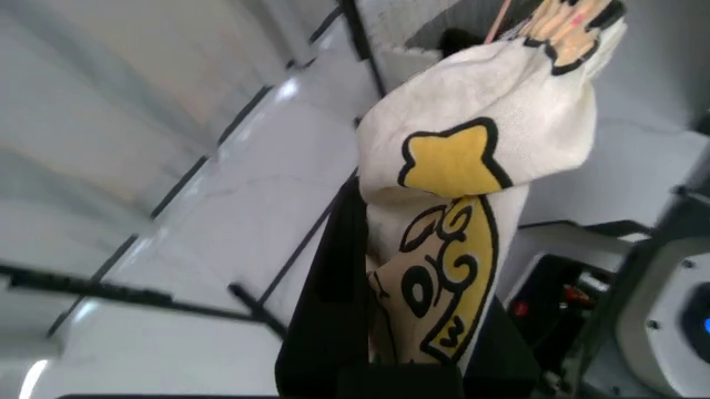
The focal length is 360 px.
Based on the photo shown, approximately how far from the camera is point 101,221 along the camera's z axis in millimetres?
1232

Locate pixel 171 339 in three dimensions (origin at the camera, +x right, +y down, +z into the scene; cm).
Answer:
(-61.3, 46.4, 120.8)

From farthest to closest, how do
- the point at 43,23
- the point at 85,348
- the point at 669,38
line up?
the point at 85,348 > the point at 669,38 > the point at 43,23

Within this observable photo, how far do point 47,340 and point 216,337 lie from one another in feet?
2.265

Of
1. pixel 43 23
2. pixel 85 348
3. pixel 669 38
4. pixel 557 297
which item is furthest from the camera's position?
pixel 85 348

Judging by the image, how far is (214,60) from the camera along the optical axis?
1.309m

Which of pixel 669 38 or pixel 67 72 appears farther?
pixel 669 38

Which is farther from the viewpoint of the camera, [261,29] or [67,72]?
[261,29]

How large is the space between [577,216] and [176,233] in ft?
4.472

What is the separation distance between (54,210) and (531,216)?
1.456 metres

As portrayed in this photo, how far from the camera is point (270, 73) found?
143.5 centimetres

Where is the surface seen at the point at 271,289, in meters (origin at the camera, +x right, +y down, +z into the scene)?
(-0.268, 0.287, 1.180)

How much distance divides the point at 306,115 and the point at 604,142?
39.99 inches

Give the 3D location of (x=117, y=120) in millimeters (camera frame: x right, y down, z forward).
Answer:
(-770, -269, 1163)

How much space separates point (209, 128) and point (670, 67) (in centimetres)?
158.5

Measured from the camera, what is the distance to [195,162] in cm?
143.8

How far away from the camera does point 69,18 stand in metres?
0.952

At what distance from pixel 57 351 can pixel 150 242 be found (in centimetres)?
49.3

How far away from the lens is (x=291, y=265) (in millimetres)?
1196

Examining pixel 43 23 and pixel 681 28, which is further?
pixel 681 28

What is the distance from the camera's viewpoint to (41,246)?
1172 millimetres

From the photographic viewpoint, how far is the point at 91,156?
1.162m

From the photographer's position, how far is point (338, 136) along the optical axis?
134.8 cm
